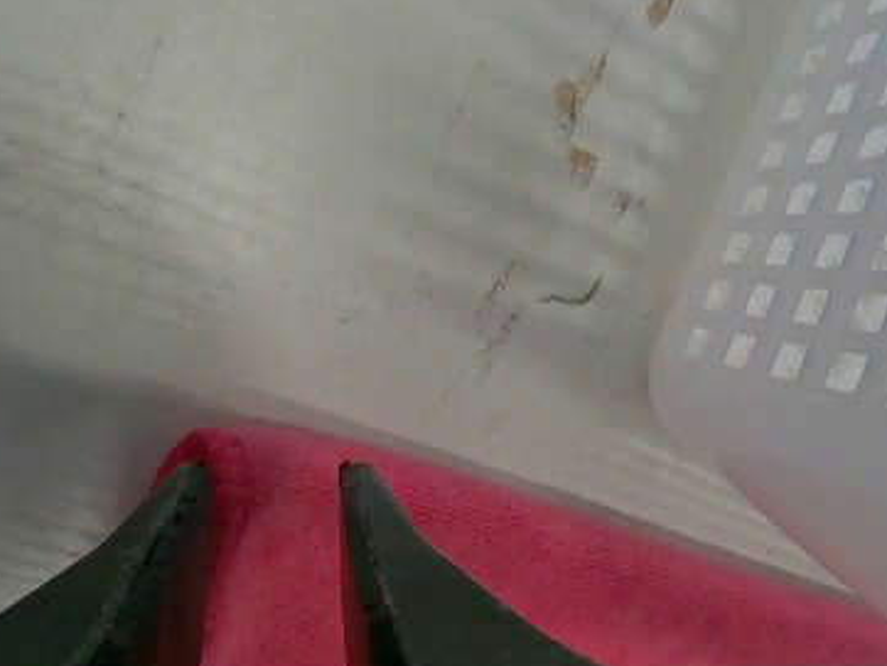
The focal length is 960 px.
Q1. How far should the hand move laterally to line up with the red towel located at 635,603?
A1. right by 7.8 cm

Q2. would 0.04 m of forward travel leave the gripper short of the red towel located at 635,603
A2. no

